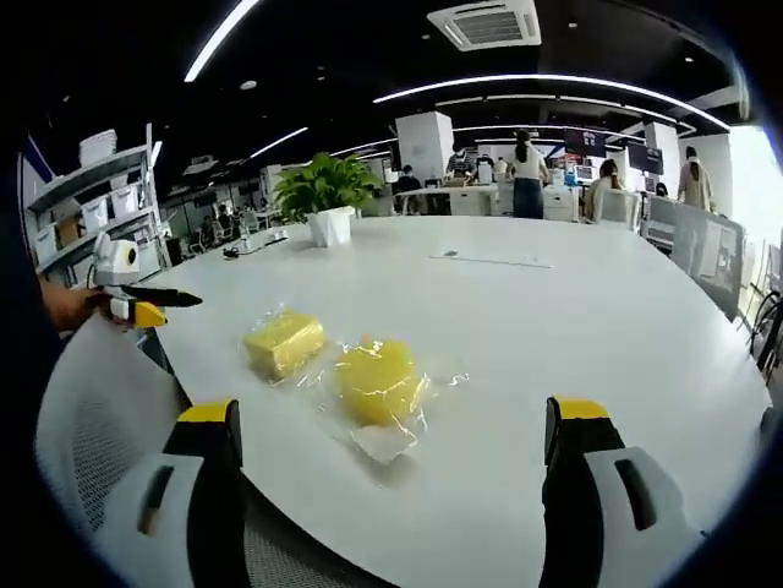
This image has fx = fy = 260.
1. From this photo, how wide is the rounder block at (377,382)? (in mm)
approx. 72mm
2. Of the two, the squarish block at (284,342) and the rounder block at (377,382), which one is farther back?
the squarish block
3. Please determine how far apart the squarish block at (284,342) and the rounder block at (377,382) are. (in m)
approx. 0.143m
